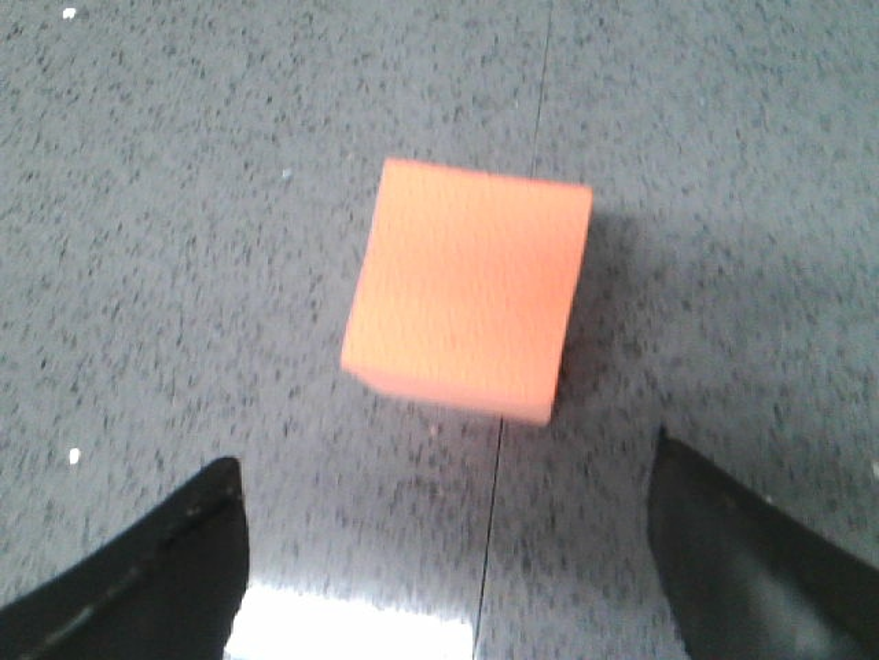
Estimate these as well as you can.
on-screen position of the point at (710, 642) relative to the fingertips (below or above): below
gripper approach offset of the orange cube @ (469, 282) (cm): 7.9
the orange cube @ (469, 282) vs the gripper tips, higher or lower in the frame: higher
